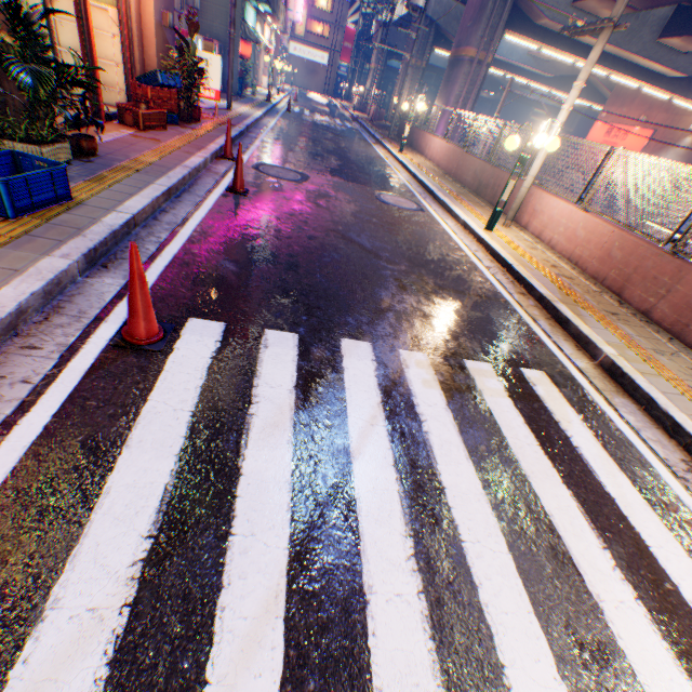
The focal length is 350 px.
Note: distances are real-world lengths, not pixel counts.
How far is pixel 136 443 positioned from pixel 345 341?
211 cm

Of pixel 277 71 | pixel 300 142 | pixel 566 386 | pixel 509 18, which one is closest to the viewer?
pixel 566 386

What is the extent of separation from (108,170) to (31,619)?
596cm

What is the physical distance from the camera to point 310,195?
26.0ft

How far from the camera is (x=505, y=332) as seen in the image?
482 centimetres

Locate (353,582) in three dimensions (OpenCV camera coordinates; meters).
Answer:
(0.04, 1.31, 1.92)

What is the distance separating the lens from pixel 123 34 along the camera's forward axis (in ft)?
26.0

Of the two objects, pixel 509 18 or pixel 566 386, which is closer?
pixel 566 386

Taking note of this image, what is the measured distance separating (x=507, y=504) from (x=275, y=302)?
2978mm

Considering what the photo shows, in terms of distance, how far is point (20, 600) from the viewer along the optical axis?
5.03ft

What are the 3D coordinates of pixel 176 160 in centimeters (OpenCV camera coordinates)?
(-329, -360, 672)

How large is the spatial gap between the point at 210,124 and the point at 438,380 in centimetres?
1119

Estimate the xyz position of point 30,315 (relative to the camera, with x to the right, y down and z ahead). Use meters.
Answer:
(-2.54, -0.25, 2.79)

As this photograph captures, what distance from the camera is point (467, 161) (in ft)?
43.5

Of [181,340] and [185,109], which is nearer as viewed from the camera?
[181,340]

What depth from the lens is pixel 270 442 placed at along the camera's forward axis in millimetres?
2490

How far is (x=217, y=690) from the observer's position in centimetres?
147

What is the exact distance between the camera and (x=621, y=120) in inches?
1120

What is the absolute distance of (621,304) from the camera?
6.39 m

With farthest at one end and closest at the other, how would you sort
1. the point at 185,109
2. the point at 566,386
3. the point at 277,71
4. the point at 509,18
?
the point at 277,71, the point at 509,18, the point at 185,109, the point at 566,386

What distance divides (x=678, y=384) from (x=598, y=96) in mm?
42471

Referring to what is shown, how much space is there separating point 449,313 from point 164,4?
35.3ft

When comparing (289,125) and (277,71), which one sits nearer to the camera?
(289,125)
